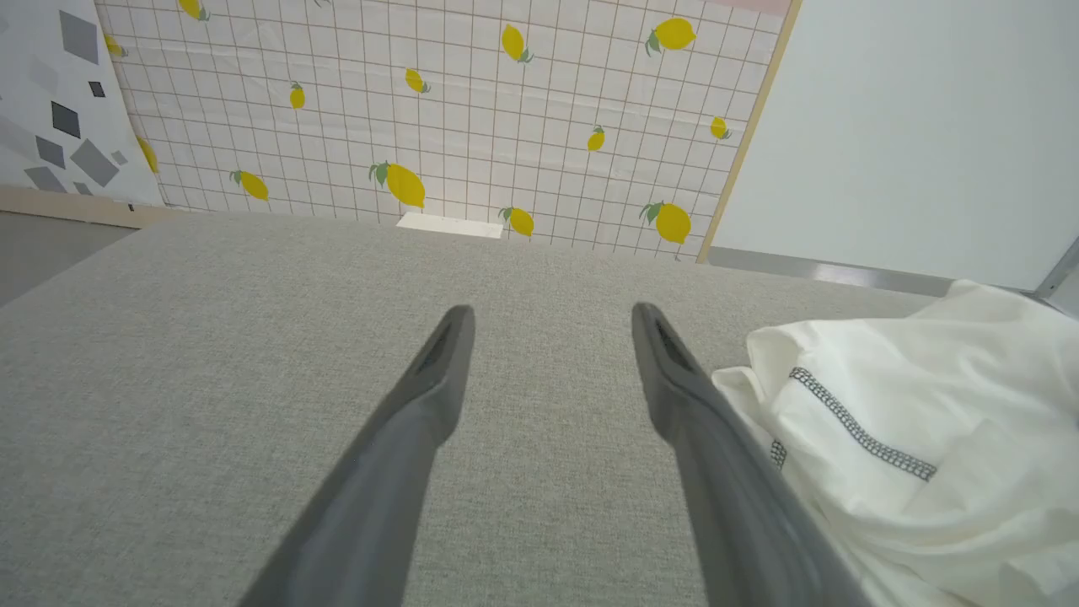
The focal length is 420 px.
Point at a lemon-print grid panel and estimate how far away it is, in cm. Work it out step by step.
Location: (438, 110)
Opposite edges: (135, 130), (743, 130)
Size in the image = 743 - 135 = 608 px
Physical size: about 126.5 cm
Distance = focal length * physical size / size in the image = 420 * 126.5 / 608 = 87.4 cm
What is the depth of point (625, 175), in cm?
87.1
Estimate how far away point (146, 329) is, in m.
0.255
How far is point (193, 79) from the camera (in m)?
0.793
